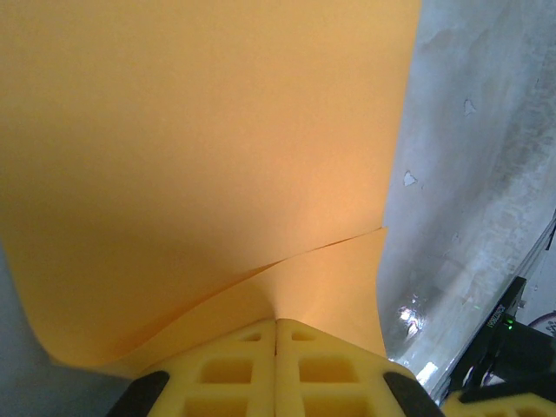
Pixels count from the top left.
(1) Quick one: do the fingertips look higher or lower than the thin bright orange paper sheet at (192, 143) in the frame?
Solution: lower
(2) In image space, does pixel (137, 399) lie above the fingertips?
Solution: no
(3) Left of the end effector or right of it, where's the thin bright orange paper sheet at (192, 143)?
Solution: left
